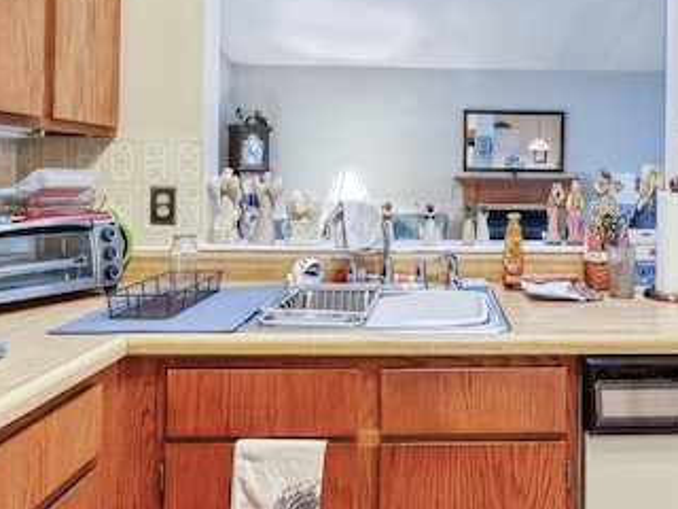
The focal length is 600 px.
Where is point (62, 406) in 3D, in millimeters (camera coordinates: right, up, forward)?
(-455, -248, 1169)

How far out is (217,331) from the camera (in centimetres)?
133

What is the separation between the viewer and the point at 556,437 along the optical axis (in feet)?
4.00

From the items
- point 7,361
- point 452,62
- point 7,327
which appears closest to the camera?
point 7,361

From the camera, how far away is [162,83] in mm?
1873

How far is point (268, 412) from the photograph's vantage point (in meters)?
1.30

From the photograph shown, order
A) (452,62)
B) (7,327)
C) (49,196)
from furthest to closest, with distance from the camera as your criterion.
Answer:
(452,62) > (49,196) > (7,327)

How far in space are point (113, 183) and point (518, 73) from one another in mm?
5042

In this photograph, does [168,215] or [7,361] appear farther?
[168,215]

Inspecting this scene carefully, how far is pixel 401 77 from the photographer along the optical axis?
6166mm

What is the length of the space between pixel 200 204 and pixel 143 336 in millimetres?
665

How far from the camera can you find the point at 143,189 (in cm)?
193

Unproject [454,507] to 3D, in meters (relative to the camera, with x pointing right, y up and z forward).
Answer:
(0.24, -0.51, 1.26)

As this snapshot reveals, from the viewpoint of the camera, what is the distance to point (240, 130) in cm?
560

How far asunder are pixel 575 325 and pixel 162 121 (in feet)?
4.37

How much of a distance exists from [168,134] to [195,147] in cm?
9

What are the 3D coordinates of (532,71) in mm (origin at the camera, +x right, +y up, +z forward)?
(2036, 1927, 5848)

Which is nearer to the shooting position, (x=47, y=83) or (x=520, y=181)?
(x=47, y=83)

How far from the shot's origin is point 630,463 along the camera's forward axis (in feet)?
3.89

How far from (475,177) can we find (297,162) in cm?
193

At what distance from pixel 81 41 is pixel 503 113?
16.5ft

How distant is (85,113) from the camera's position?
1742mm

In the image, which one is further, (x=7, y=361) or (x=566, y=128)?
(x=566, y=128)
